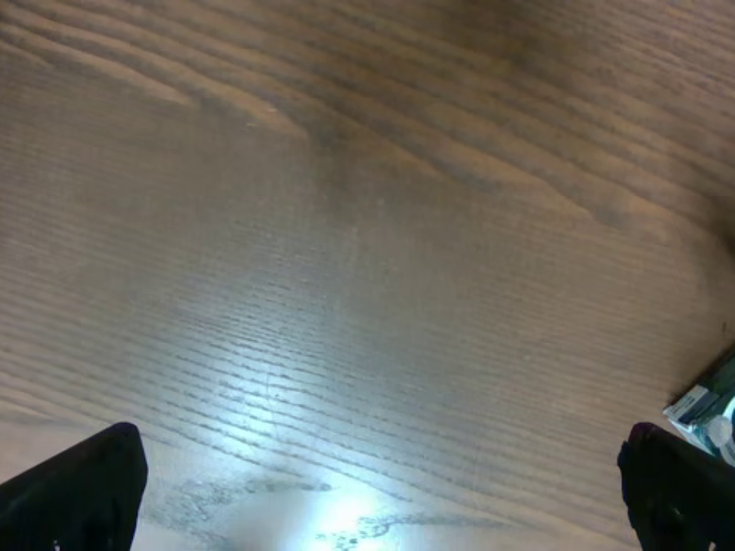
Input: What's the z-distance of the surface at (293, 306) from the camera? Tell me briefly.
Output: In this image, the depth of the surface at (293, 306) is roughly 0.268 metres.
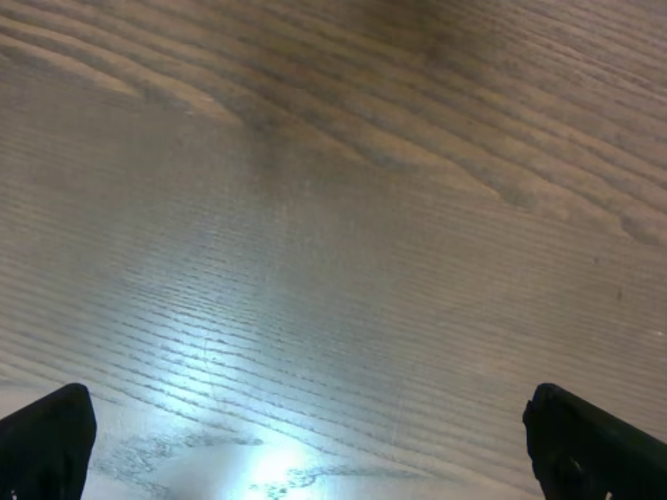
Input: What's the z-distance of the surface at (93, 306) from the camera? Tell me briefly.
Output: In this image, the depth of the surface at (93, 306) is roughly 0.254 metres.
